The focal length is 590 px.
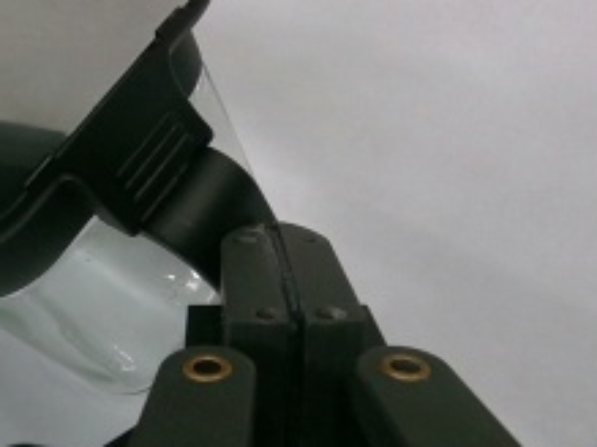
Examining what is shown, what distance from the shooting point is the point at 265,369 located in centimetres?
7.5

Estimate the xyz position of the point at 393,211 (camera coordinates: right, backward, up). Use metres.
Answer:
(0.027, -0.175, 0.003)

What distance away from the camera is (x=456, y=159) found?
0.180m

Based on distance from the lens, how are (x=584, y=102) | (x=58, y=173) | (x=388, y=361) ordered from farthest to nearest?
1. (x=584, y=102)
2. (x=58, y=173)
3. (x=388, y=361)

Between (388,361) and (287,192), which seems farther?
(287,192)

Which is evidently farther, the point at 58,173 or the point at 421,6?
the point at 421,6

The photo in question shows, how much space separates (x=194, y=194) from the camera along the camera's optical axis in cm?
9.6

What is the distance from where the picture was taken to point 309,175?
187 millimetres

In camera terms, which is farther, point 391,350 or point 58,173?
point 58,173

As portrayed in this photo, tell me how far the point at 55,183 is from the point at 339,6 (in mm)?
160

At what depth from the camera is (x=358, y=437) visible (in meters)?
0.073

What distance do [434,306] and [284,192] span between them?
0.058 m

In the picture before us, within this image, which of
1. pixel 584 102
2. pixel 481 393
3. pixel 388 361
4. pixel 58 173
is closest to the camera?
pixel 388 361

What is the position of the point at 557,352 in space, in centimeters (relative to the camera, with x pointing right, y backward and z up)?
(6.0, -14.6, -3.0)

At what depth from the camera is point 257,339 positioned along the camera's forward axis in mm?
74

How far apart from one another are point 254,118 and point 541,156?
89mm

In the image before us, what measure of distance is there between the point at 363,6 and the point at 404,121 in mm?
58

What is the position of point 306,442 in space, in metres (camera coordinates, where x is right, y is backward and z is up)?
(0.001, -0.076, -0.028)

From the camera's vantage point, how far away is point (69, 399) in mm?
162

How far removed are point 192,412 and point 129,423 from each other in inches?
4.19

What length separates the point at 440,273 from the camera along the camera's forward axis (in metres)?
0.162

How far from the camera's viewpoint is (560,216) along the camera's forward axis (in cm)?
16.4

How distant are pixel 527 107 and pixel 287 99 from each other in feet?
0.244
